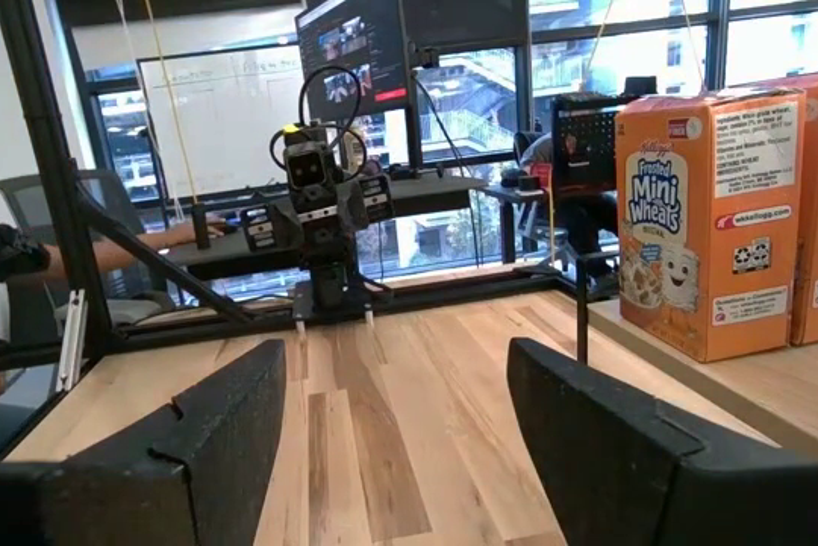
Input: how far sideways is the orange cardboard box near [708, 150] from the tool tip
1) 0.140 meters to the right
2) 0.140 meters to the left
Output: 1
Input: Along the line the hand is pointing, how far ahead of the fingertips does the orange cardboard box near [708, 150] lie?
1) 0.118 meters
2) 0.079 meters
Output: 1
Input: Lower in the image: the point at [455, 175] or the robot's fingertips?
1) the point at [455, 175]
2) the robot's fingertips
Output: 2
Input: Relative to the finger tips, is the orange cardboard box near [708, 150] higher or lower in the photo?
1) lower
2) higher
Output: 2
